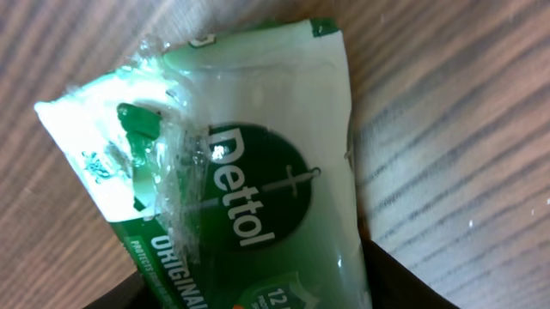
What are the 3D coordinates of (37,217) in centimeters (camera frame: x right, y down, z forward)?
(-7.8, 2.1, 9.2)

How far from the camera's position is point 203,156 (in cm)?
5.6

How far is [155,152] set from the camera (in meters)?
0.06

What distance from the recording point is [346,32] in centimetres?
6.6

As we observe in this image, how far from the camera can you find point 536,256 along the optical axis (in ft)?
0.31

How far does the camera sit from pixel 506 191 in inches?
3.31

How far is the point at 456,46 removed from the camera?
0.220 ft

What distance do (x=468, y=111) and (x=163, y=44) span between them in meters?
0.08

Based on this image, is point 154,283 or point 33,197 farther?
point 33,197

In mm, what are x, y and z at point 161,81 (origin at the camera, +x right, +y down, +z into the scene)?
(-21, -14, 54)

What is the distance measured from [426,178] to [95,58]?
0.10 meters

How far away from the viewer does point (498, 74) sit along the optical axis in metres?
0.07

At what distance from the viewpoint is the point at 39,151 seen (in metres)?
0.08

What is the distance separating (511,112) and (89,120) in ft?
0.33

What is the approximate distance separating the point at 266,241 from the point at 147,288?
3.0 centimetres

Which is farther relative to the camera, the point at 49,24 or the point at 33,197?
the point at 33,197

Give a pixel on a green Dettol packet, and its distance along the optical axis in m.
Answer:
[249, 189], 0.058 m

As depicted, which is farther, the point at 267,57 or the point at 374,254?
the point at 374,254
